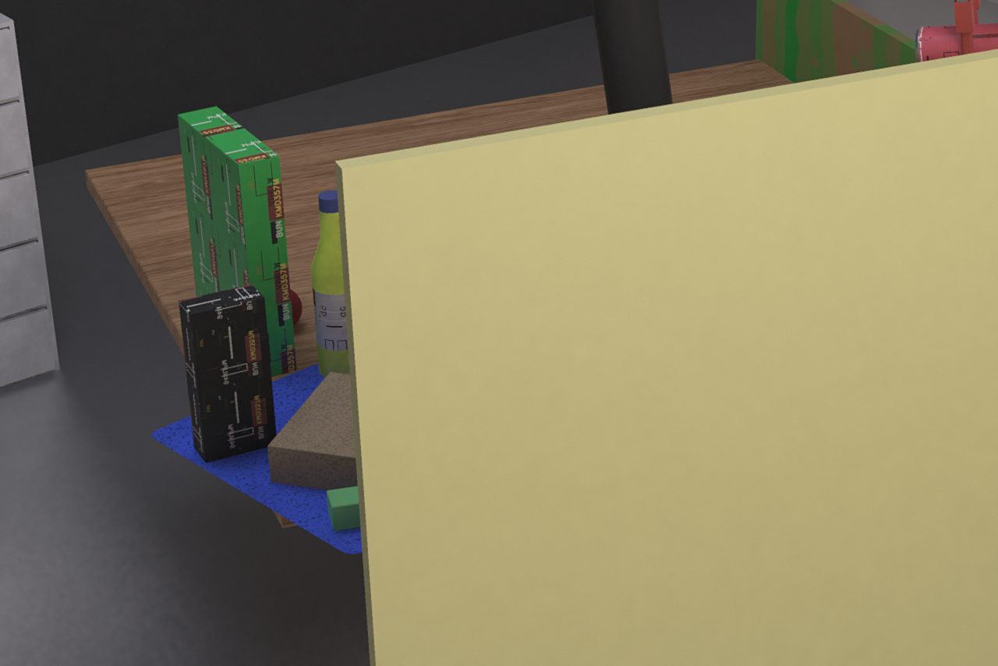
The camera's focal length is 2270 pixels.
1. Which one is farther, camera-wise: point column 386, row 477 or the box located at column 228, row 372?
The box located at column 228, row 372
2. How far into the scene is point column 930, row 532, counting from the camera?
2.35 meters
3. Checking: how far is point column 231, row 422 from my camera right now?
2.58 meters
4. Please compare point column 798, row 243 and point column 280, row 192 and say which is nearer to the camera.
Point column 798, row 243
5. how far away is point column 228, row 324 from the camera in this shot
2.53 meters
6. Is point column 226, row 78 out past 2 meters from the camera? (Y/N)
Y
